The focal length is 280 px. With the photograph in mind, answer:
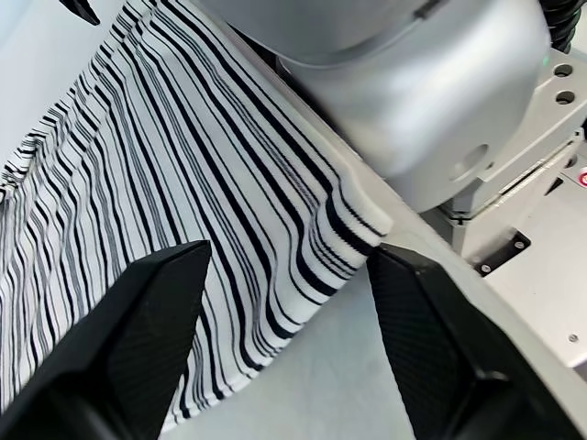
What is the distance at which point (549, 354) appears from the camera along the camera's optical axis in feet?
0.306

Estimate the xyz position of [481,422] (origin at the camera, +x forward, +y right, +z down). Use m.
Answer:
(0.049, 0.033, 0.033)

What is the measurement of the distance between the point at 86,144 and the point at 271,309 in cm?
28.1

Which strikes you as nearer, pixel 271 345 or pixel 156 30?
pixel 271 345

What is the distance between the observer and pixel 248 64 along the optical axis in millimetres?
151

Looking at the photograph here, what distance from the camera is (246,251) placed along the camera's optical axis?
12.9 centimetres

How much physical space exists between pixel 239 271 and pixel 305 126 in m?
0.070

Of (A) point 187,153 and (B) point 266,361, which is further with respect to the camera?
(A) point 187,153

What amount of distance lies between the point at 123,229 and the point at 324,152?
164mm

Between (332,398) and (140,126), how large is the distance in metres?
0.230

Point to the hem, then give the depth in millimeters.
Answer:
[348, 238], 91 millimeters

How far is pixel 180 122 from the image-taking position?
187 millimetres

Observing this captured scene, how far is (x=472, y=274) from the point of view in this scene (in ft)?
0.304

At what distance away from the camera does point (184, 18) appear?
209 mm

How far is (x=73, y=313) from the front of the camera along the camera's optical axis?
0.205 meters

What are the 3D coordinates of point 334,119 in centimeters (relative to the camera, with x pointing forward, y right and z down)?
(12.9, 1.9, -5.3)

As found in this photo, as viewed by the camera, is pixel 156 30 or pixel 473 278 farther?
pixel 156 30

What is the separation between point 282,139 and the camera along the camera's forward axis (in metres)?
0.122
